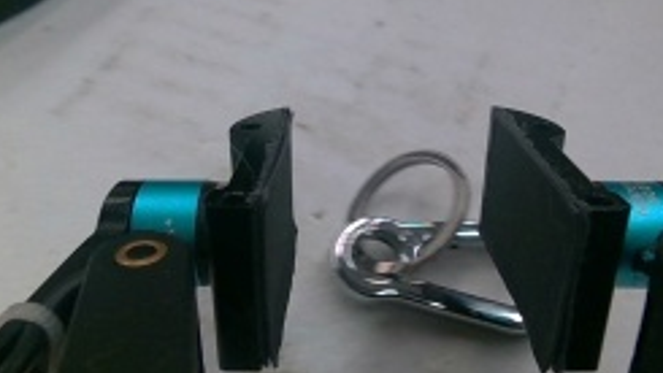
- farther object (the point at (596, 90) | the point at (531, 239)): the point at (596, 90)
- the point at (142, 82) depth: 17 cm
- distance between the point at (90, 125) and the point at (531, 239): 12 cm
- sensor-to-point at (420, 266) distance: 13 cm
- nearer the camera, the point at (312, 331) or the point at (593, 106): the point at (312, 331)
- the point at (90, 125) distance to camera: 16 cm
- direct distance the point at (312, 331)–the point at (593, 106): 10 cm
